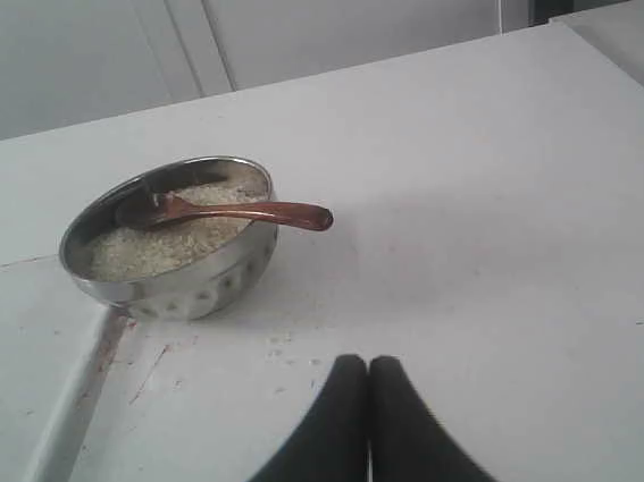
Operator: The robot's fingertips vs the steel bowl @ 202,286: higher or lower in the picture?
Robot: lower
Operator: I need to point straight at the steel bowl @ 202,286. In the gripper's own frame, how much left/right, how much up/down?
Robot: 9.7 cm to the left and 7.5 cm down
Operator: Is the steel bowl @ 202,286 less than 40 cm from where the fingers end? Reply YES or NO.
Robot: YES
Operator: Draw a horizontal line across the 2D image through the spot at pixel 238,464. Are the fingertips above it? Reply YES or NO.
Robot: YES
